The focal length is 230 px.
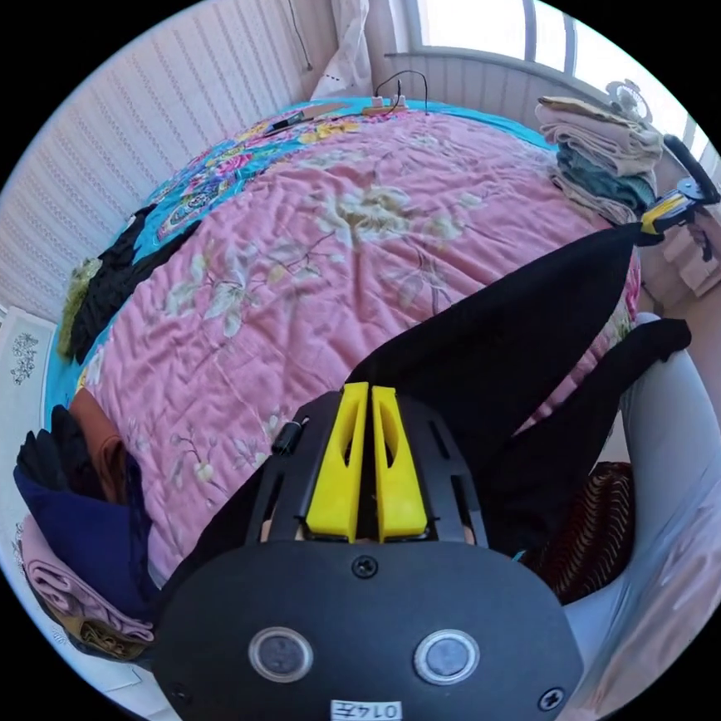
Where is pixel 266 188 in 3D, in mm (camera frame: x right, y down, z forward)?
(-226, -413, 451)

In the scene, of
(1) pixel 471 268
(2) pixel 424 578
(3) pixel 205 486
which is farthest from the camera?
(1) pixel 471 268

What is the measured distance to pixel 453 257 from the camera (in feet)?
0.956

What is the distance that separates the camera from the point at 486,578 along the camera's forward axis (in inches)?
1.40

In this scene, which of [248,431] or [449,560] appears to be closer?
[449,560]

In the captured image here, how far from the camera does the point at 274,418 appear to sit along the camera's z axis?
9.81 inches

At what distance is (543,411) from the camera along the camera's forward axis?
0.198 meters

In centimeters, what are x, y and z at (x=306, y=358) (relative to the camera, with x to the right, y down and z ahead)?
(-6.3, -0.3, 26.7)

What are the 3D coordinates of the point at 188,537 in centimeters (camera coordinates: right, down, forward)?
(-23.1, 22.2, 20.1)

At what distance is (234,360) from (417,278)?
0.861ft

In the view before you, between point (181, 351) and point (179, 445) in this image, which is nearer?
point (179, 445)

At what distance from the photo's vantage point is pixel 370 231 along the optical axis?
0.342 metres

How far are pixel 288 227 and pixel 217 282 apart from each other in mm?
156

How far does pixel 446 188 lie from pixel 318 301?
1.081ft

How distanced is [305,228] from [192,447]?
14.91 inches

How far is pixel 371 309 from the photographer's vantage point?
0.943ft

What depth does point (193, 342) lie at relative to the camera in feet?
1.027

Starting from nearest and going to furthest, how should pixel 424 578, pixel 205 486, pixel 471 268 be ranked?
pixel 424 578, pixel 205 486, pixel 471 268

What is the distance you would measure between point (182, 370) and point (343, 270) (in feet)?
0.924

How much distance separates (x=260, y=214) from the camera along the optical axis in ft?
1.325

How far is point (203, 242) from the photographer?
40.7 cm

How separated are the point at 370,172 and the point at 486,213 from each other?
25.2 cm
